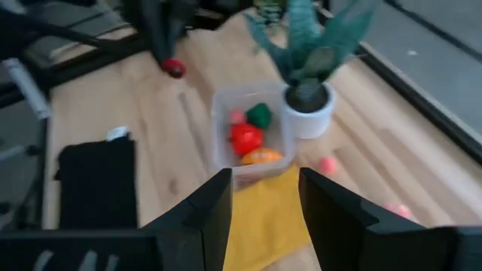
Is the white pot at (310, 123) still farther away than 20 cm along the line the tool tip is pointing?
Yes.

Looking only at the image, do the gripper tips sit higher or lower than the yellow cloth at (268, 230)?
The gripper tips are higher in the image.

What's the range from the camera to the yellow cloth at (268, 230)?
It's about 37.9 cm away.

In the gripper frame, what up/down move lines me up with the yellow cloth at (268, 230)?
It's 21.5 cm down.

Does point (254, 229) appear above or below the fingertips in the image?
In the image, point (254, 229) is below the fingertips.

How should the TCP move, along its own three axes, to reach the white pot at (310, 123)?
Move the gripper 9.9 cm right, 7.2 cm down and 30.4 cm forward.

